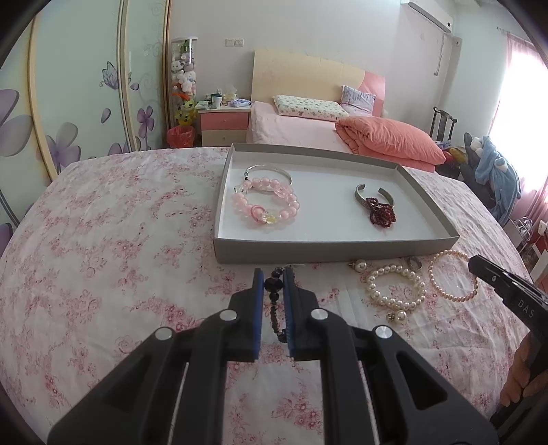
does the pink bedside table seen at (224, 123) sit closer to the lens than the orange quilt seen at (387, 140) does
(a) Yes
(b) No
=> b
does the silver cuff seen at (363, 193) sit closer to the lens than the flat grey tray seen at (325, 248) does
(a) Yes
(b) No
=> b
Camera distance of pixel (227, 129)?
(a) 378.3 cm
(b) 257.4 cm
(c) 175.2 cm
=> c
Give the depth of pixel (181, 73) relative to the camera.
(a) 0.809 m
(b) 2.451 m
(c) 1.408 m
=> c
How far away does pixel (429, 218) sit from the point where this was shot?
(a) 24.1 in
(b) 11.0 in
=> b
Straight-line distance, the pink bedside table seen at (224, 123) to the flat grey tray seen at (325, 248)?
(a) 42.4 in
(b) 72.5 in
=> b
